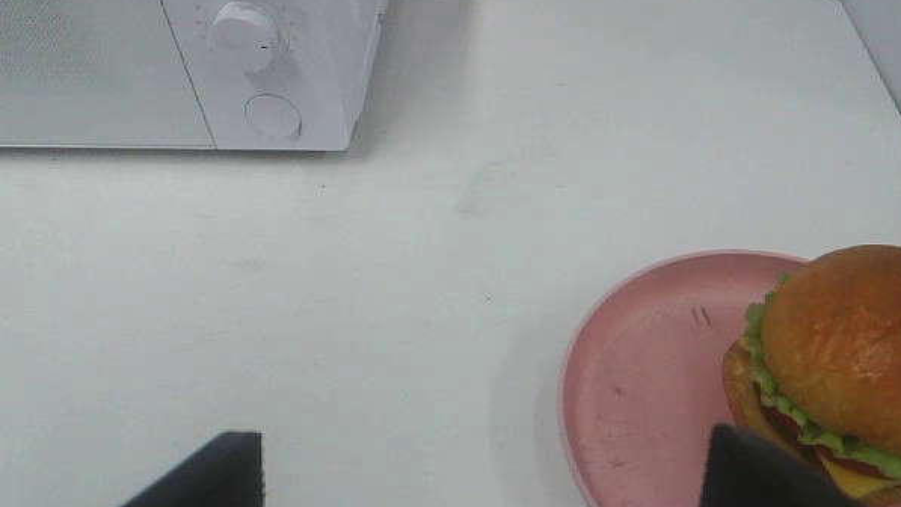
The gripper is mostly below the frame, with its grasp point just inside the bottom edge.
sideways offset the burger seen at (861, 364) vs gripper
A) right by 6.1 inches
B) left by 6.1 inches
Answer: A
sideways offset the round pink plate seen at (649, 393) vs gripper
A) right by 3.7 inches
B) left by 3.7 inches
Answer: A
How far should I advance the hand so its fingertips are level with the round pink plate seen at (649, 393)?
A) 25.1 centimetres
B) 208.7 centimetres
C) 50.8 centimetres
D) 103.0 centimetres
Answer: A
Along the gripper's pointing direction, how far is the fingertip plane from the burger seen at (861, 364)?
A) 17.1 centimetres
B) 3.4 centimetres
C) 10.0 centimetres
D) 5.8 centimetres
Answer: A
